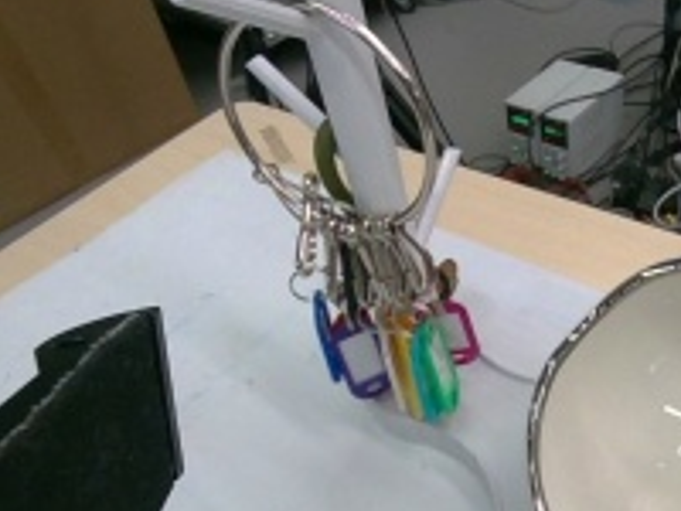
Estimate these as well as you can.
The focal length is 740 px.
depth check: the spot at (338, 49) beyond the spot at (15, 366)? -> No.
Depth order question: does the spot at (488, 144) come after the spot at (49, 318) going away from the camera? -> Yes.
Depth estimate for the spot at (563, 396), please. -> 9.4 in.
is the camera less than 30 in away from the spot at (420, 413) -> Yes.
How far does the camera sit from the spot at (600, 362)? -> The camera is 9.7 in from the spot at (600, 362).
How far apart, point to point, are the spot at (49, 318) and the spot at (600, 362)? -> Estimated: 13.9 in.
